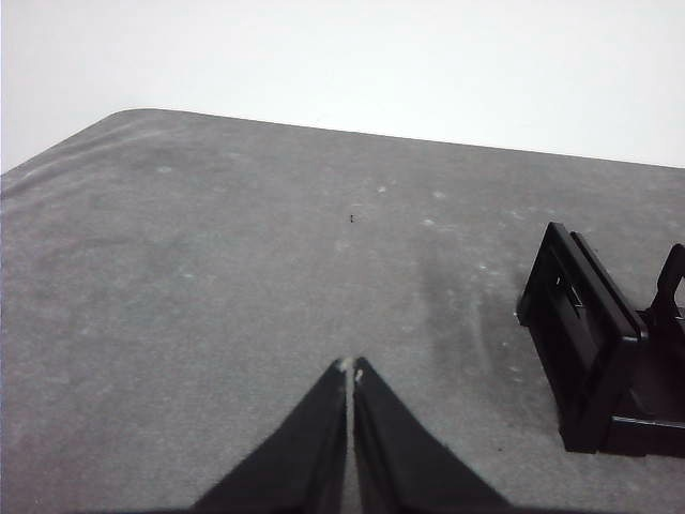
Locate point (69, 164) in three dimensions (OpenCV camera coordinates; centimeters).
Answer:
(-29.9, -9.9, 52.0)

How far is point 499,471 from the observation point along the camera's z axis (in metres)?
0.24

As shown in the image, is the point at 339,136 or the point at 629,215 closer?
the point at 629,215

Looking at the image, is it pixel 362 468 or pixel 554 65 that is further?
pixel 554 65

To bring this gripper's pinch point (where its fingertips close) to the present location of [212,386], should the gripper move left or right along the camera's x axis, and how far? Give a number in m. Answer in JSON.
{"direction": "left", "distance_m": 0.079}

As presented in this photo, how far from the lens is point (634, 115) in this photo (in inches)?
26.24

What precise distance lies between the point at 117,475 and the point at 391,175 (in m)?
0.44

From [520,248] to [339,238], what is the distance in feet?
0.55

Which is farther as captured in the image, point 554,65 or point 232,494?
point 554,65

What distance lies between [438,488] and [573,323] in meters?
0.24

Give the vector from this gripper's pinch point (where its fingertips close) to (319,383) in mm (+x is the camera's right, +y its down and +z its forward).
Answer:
(-8, -2, -17)

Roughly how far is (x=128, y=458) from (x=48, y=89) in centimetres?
65.1

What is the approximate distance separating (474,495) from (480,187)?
1.738 feet

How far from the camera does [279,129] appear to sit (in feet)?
2.27

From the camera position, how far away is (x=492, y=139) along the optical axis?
69.5 cm

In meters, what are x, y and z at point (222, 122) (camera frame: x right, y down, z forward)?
(-0.183, -0.192, 0.693)

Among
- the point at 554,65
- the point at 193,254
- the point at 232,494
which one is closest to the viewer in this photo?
the point at 232,494

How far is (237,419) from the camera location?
0.26m

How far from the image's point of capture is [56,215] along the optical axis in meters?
0.42

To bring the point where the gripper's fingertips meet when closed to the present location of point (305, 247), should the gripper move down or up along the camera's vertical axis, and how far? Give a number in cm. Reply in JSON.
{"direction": "up", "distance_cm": 3.8}

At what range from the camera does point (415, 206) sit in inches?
20.09

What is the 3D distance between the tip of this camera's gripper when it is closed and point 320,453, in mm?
44

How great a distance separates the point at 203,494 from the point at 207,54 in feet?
1.94

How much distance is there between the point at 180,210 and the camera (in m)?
0.45

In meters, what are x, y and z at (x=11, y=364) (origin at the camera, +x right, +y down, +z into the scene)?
(-0.192, 0.061, 0.276)

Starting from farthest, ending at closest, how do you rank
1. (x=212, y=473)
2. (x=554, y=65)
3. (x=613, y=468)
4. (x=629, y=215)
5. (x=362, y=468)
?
(x=554, y=65)
(x=629, y=215)
(x=613, y=468)
(x=212, y=473)
(x=362, y=468)

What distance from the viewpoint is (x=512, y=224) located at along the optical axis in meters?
0.49
